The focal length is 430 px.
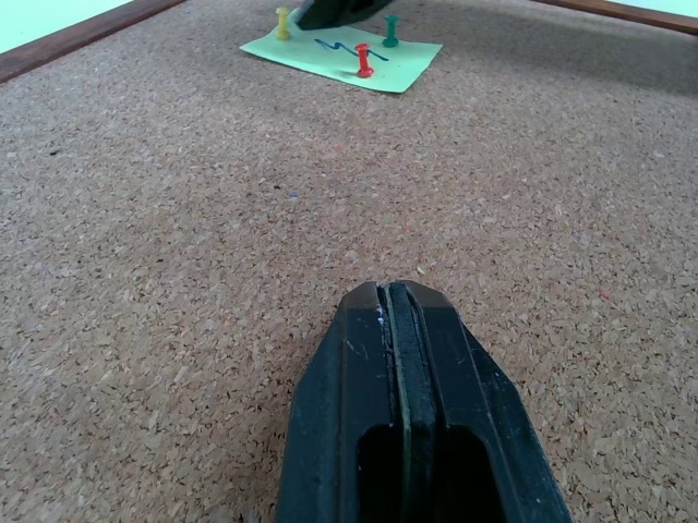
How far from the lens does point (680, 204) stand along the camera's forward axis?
140 mm

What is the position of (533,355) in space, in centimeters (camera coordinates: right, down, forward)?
(4.3, 2.2, 10.1)

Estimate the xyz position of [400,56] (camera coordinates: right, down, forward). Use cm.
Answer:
(2.3, -9.8, 19.9)

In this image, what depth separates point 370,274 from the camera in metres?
0.115

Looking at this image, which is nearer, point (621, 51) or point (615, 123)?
point (615, 123)

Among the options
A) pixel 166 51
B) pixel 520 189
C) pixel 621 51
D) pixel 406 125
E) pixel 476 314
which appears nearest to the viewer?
pixel 476 314

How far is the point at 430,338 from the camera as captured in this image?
72 millimetres

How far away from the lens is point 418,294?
9.0 centimetres

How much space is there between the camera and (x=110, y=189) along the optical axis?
0.133m

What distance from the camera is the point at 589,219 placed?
0.438 ft

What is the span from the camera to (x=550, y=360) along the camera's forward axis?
0.101m

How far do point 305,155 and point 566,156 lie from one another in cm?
9.4

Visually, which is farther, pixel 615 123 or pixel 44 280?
pixel 615 123

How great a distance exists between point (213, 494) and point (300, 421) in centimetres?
3.3

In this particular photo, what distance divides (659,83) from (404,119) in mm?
128

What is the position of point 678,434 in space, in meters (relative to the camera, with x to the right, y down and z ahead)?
(0.070, 0.036, 0.090)

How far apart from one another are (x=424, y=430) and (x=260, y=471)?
40mm

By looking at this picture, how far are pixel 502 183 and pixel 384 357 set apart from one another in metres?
0.097

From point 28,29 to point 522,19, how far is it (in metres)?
0.265

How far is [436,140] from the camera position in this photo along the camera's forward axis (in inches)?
6.21

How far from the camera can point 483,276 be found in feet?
0.382

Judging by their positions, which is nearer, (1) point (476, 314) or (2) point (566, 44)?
(1) point (476, 314)

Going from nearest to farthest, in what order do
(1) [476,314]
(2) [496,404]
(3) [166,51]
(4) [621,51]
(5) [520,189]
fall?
1. (2) [496,404]
2. (1) [476,314]
3. (5) [520,189]
4. (3) [166,51]
5. (4) [621,51]
